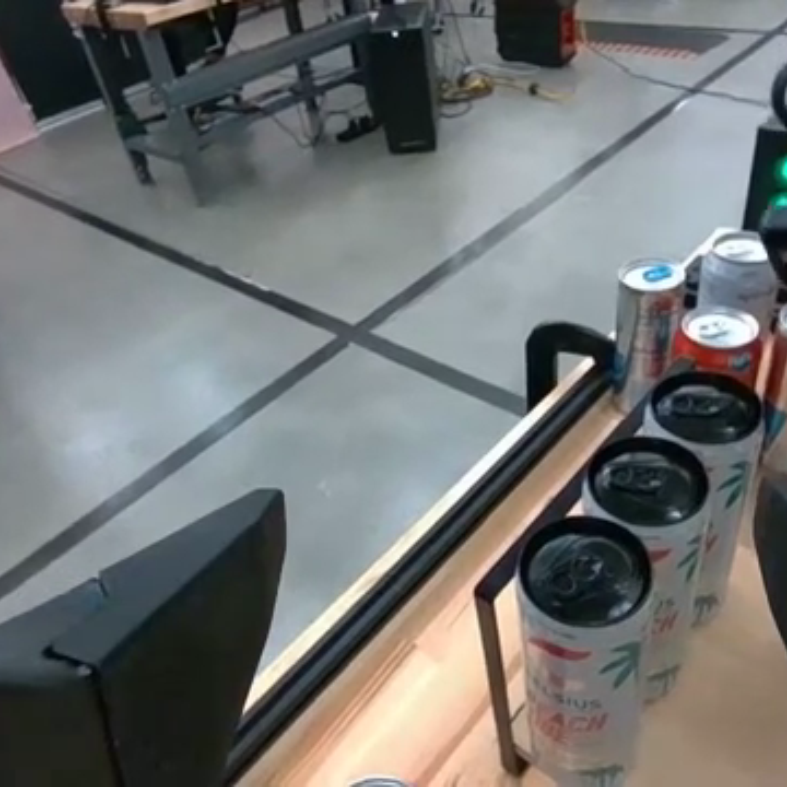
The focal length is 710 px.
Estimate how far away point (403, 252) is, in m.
2.77
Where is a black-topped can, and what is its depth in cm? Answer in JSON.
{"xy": [705, 405], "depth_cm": 35.8}
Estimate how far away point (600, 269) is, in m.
2.51
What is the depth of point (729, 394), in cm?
36.1
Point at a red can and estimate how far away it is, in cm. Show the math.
Pixel: (720, 339)
Endpoints: (681, 326), (761, 354)
Apparent span = √((761 - 681)² + (354 - 326)²) = 85 px
Actual span ≈ 6.1 cm
Distance from the camera = focal length × actual span / apparent span = 710 × 6.1 / 85 = 51.0 cm
